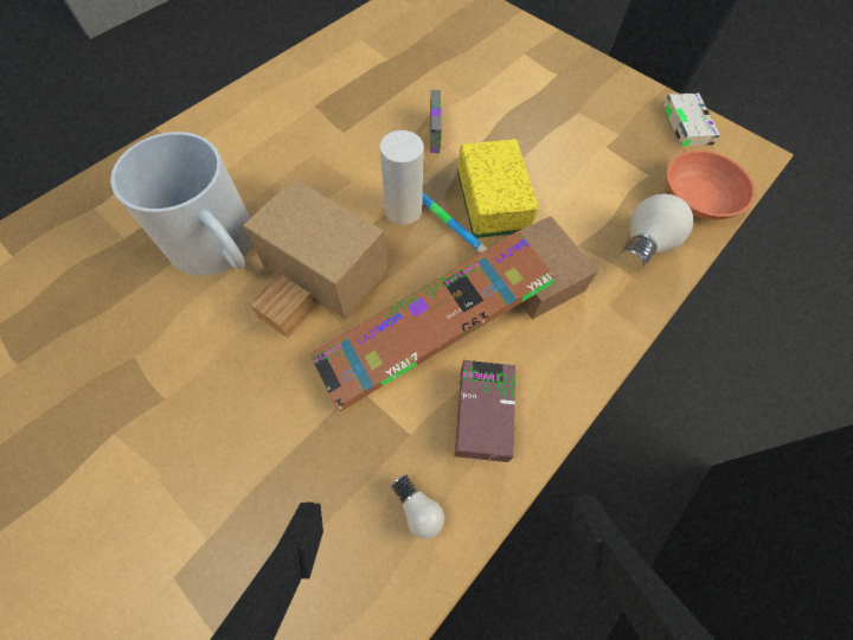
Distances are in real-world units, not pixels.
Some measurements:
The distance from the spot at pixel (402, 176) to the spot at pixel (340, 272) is 111mm.
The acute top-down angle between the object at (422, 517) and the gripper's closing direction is 54°.
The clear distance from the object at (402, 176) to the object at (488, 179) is 47mm.
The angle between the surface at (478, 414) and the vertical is 90°.
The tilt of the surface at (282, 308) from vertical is 90°.
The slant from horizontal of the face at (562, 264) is 0°.
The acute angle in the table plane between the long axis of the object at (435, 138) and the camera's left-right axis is 90°.
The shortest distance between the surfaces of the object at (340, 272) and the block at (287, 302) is 6mm.
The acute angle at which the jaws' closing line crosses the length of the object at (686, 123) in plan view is 86°.
